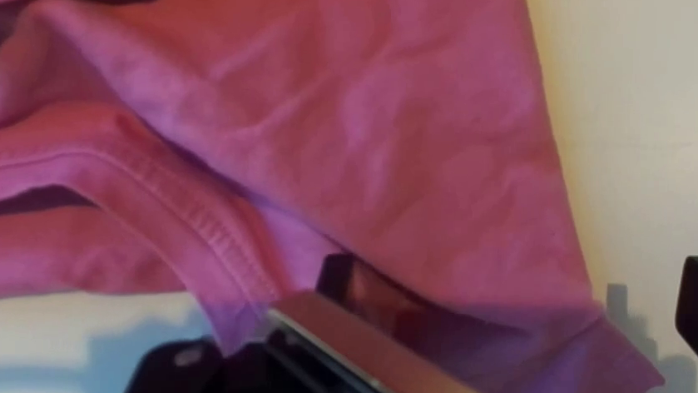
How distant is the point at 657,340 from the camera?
0.204m

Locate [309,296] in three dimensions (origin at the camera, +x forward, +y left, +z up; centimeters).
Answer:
(12.3, 0.8, -2.0)

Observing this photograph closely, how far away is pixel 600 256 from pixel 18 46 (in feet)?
0.599

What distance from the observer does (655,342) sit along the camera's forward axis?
20.4 centimetres

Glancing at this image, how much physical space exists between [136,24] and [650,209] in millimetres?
169

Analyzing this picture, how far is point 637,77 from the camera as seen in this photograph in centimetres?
19.5

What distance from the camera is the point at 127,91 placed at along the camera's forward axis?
165 millimetres

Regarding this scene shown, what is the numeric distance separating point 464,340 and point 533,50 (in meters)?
0.088

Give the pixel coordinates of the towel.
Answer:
[383, 95]

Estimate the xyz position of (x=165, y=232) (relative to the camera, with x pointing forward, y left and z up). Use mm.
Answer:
(170, 49, -10)

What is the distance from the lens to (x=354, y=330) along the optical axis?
0.107 metres

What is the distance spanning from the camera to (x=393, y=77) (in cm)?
17.2

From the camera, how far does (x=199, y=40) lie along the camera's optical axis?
0.168m

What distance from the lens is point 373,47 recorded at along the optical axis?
6.78 inches

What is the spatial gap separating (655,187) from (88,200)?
0.177m

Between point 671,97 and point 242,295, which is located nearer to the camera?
point 242,295

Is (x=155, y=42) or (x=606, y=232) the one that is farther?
(x=606, y=232)
